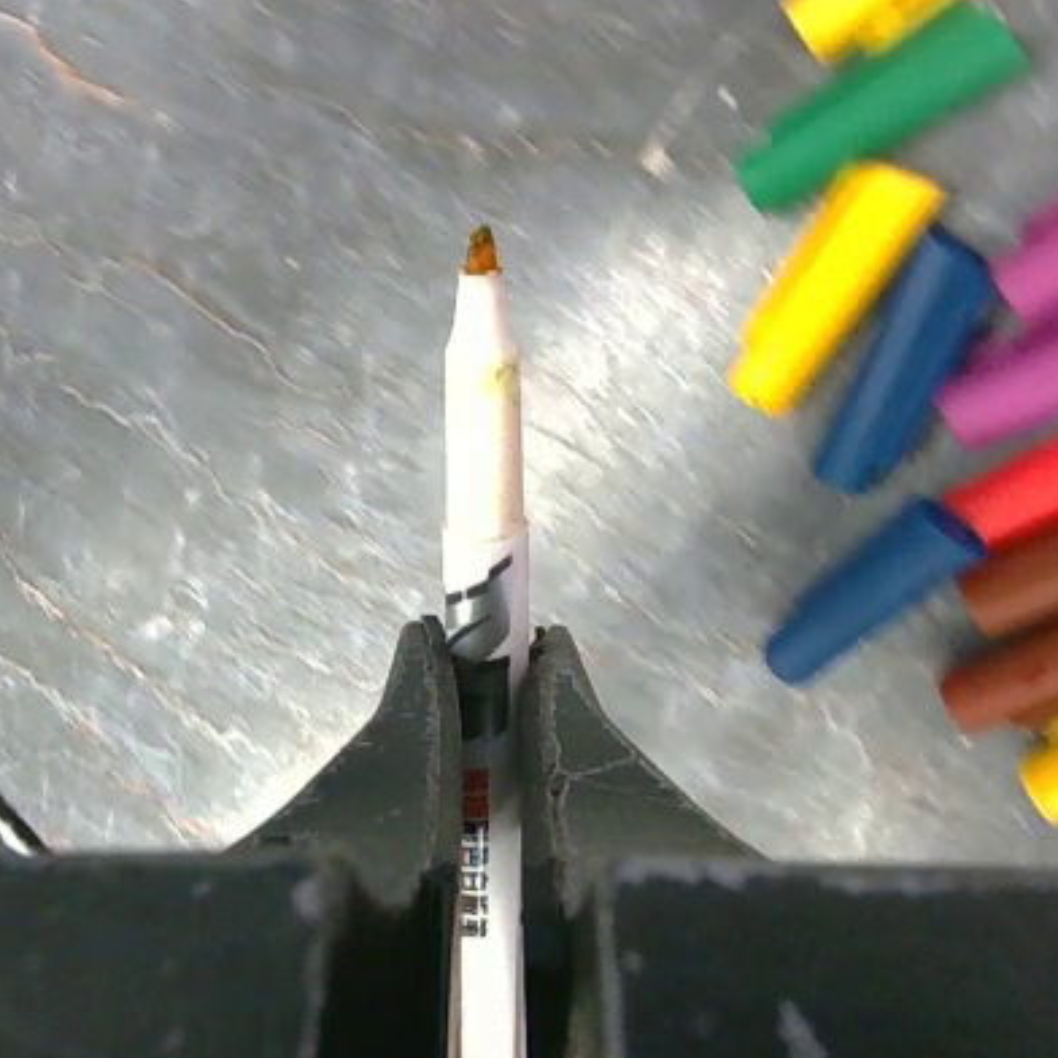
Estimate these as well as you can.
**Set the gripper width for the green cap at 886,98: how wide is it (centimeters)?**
approximately 1.4 cm

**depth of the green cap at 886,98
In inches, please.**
approximately 6.0 in

